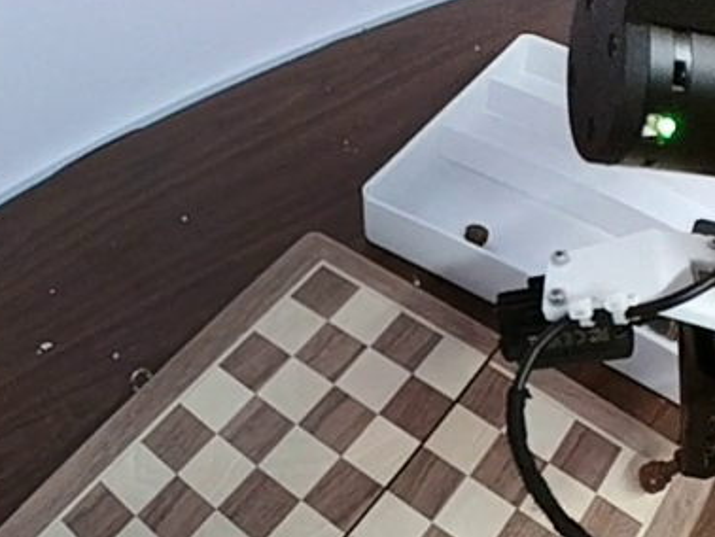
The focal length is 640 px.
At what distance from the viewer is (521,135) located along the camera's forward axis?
0.507 m

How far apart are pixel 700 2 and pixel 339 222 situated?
0.339 m

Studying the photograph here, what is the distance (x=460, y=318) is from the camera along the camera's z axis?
0.365 metres

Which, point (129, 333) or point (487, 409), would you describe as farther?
point (129, 333)

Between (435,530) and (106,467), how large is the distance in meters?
0.175

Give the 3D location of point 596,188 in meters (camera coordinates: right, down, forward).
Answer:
(0.184, -0.064, 0.466)

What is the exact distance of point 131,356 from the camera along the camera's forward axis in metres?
0.385

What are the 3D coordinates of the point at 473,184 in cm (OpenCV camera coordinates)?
(8.7, -6.3, 47.0)

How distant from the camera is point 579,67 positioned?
6.94 inches

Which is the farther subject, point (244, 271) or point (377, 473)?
point (244, 271)

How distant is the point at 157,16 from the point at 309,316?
0.329 metres

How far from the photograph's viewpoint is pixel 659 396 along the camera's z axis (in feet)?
1.163

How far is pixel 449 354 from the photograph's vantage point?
0.349m

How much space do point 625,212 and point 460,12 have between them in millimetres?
333

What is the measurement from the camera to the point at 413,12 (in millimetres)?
662

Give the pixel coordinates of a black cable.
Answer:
(540, 490)

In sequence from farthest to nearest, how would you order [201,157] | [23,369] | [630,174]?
[201,157], [630,174], [23,369]

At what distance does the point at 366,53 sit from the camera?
1.991 feet
